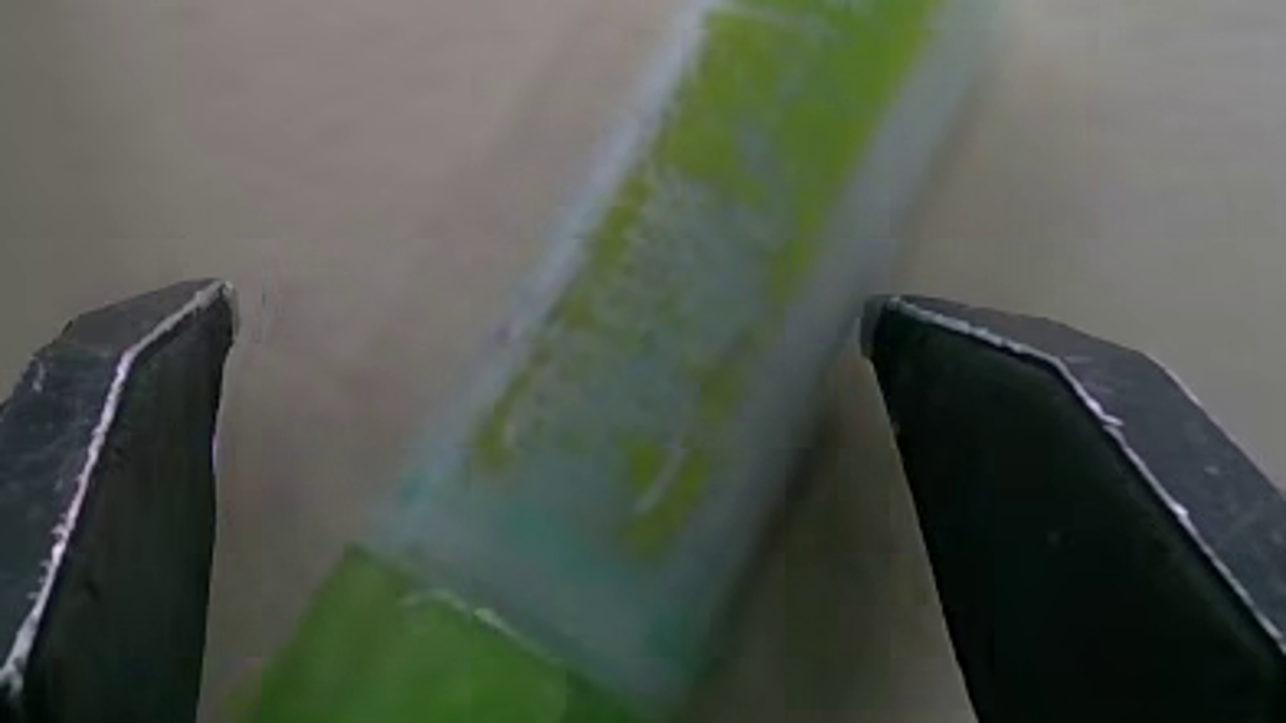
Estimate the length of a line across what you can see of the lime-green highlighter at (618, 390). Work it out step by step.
Actual size ≈ 2.4 cm
Edge pixels: (514, 325), (781, 491)
Size in the image = √((781 − 514)² + (491 − 325)²) = 314 px
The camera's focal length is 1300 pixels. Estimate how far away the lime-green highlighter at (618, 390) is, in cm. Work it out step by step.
Distance = focal length × actual size / size in the image = 1300 × 2.4 / 314 = 9.9 cm
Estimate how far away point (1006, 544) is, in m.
0.081
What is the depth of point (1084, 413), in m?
0.073
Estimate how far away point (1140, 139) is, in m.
0.119
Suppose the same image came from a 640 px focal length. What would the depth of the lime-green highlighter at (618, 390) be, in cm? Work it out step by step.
Distance = focal length × actual size / size in the image = 640 × 2.4 / 314 = 4.9 cm
